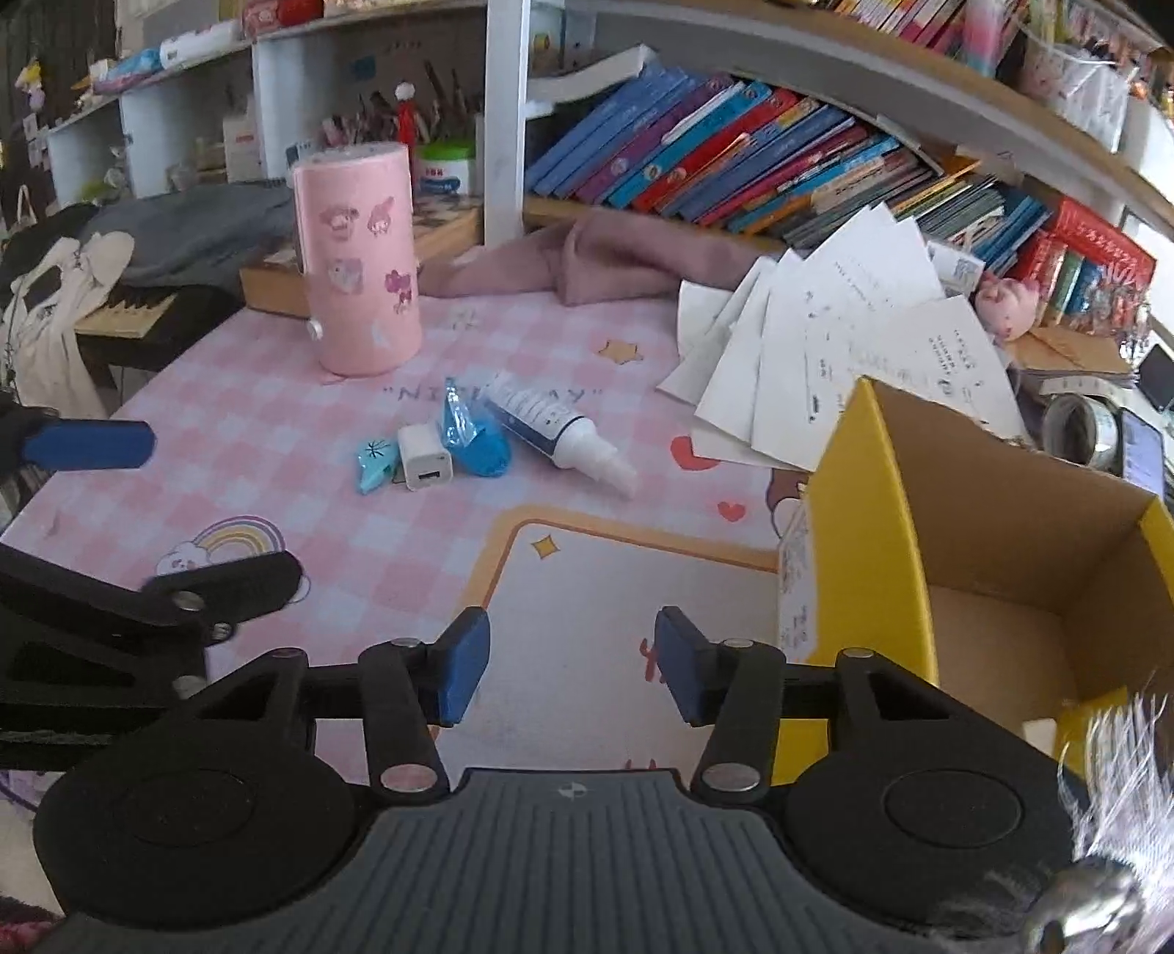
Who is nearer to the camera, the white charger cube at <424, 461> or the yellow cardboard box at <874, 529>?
The yellow cardboard box
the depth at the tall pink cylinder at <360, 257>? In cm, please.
32.4 cm
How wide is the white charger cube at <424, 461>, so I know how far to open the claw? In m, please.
0.028 m
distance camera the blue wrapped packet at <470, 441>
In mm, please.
303 mm
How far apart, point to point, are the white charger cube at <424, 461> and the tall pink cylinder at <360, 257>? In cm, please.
15.2 cm
